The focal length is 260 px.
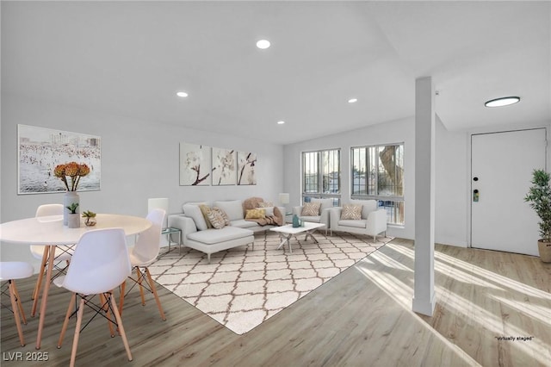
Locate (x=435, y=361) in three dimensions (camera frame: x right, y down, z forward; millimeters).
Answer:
(1123, 1250, 1844)

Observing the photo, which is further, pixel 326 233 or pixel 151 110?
pixel 326 233

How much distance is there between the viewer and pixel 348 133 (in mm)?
6562

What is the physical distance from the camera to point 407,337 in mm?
2123

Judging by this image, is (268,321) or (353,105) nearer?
(268,321)

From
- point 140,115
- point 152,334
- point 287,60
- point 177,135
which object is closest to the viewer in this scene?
point 152,334

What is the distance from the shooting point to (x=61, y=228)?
2.10 m

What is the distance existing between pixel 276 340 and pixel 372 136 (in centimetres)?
523

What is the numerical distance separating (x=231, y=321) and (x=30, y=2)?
9.62 ft

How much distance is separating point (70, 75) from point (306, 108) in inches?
132

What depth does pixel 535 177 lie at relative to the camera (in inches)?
158

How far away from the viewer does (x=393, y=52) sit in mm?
2848

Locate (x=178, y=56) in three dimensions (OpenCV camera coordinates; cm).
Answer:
(-100, -131, 270)

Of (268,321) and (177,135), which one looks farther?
(177,135)

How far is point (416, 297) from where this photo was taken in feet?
8.32

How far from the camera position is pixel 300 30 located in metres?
2.37

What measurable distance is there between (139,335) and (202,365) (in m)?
0.70

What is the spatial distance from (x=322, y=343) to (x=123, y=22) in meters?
3.02

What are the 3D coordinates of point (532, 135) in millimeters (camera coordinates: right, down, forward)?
(4195, -780, 4281)

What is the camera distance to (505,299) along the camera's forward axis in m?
2.80

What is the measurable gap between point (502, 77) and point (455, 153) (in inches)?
108

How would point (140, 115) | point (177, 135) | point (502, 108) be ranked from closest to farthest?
point (502, 108) < point (140, 115) < point (177, 135)

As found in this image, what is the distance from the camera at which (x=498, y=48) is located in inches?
83.1
